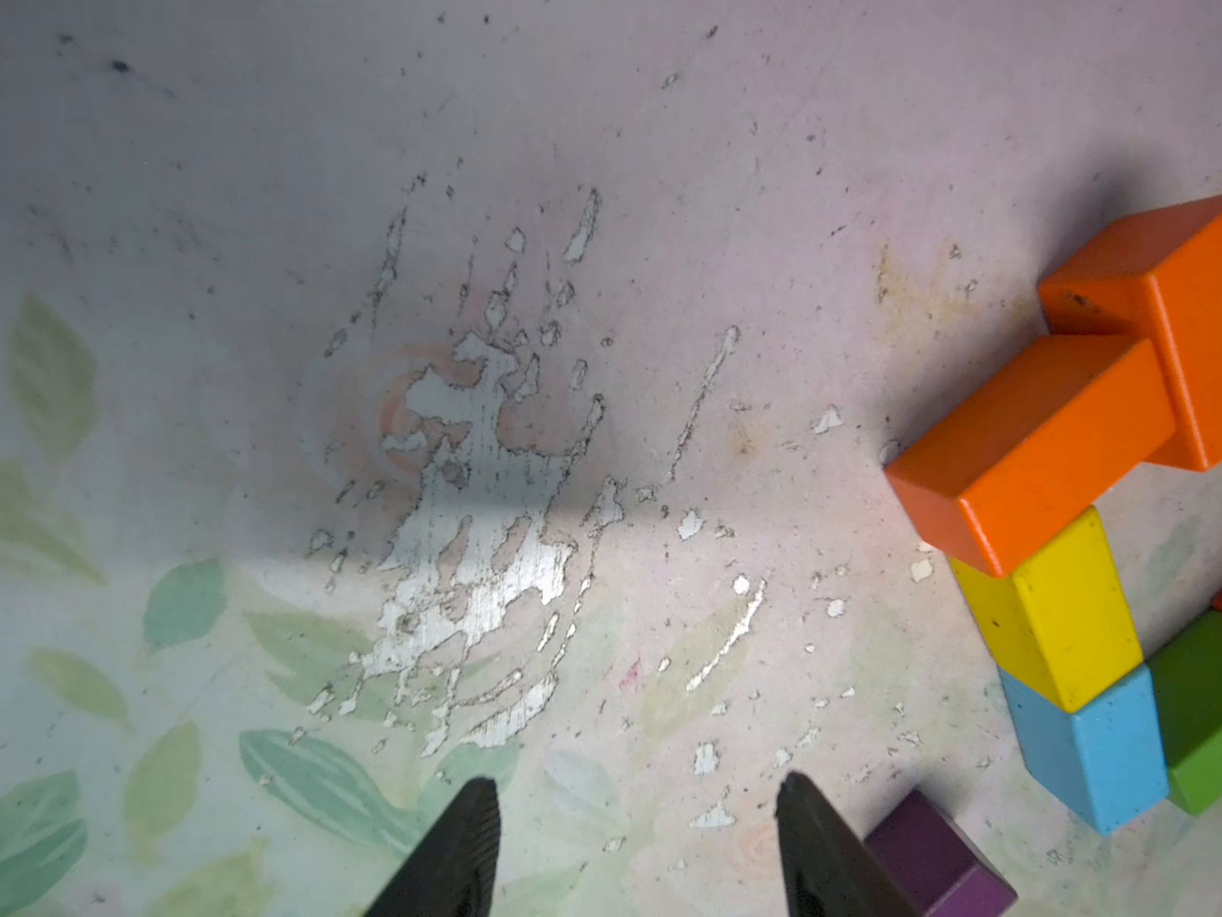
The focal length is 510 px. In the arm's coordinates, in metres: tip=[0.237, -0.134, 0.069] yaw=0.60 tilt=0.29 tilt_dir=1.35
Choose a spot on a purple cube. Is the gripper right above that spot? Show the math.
Purple cube: at (924, 851)
Going straight down, the gripper lands at: (600, 612)
Offset right in the picture ~ 0.107 m
Offset up in the picture ~ -0.089 m
Picture right, in the arm's axes = (cos(yaw), sin(yaw)) = (cos(0.60), sin(0.60)) = (0.825, 0.565)
Picture up, in the arm's axes = (-sin(yaw), cos(yaw)) = (-0.565, 0.825)
Move = offset right * picture right + offset up * picture up = 0.107 * (0.825, 0.565) + (-0.089) * (-0.565, 0.825) = (0.139, -0.013) m
Goal = tip + move = (0.237, -0.134) + (0.139, -0.013) = (0.376, -0.147) m
Length of the move = sqrt(0.139**2 + (-0.013)**2) = 0.140 m
Lined up (within 0.02 m)? 0.140 >= 0.02, so no
